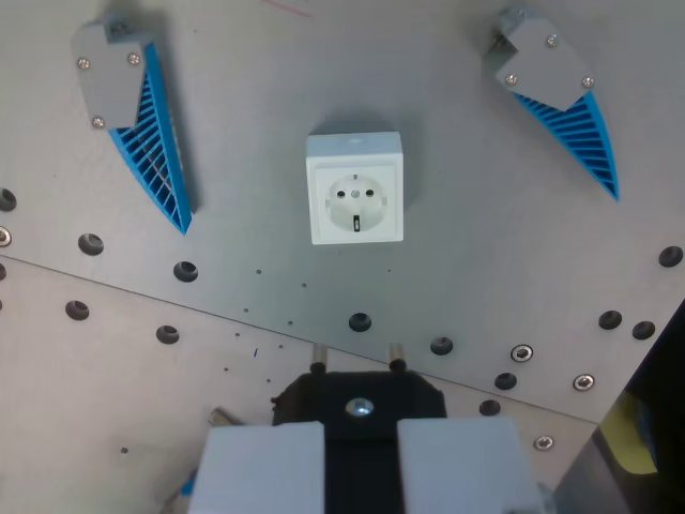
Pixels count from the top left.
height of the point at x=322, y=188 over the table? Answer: roughly 4.9 cm
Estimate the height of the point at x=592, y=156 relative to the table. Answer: roughly 2.6 cm
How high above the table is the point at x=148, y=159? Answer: roughly 2.2 cm
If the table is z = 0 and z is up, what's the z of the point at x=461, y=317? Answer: roughly 0.0 cm
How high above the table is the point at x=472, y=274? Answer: roughly 0.0 cm
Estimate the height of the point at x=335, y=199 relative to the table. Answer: roughly 3.3 cm
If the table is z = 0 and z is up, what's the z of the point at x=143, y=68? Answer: roughly 3.6 cm
